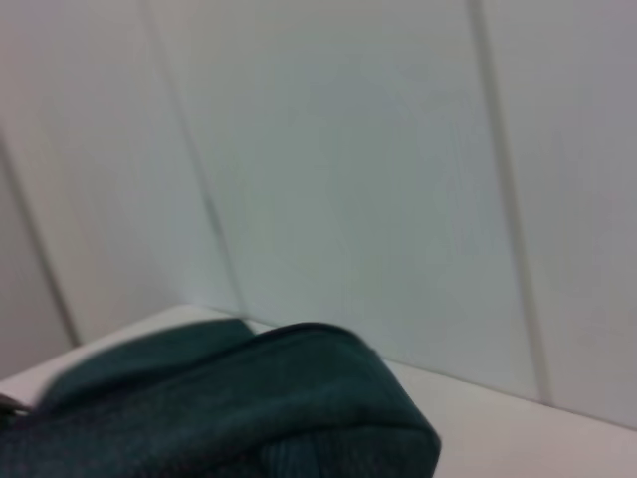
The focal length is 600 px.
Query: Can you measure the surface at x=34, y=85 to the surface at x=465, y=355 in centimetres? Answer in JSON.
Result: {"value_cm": 77.0}
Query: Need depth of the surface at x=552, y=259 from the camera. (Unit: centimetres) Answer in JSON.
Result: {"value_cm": 36.8}
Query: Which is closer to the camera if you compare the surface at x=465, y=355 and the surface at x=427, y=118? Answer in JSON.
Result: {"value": "surface at x=427, y=118"}
